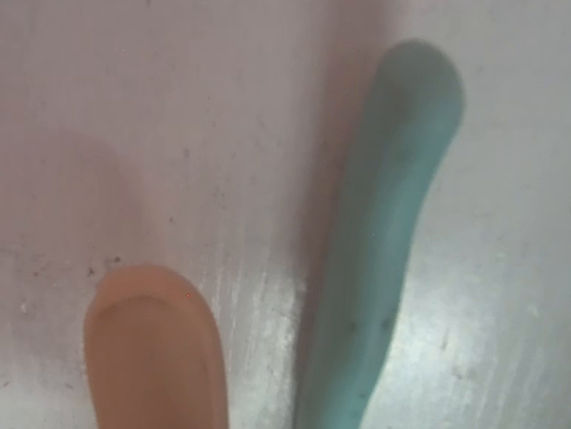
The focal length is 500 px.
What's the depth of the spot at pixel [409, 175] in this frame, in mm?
Its depth is about 90mm.

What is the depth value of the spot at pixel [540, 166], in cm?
It's about 10.0cm away.

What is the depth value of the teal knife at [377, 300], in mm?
Around 98mm.

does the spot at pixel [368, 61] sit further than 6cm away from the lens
Yes.

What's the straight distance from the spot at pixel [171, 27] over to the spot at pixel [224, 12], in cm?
Just about 0.9cm.

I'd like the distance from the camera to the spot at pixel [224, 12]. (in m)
The camera is 0.084m from the spot at pixel [224, 12].

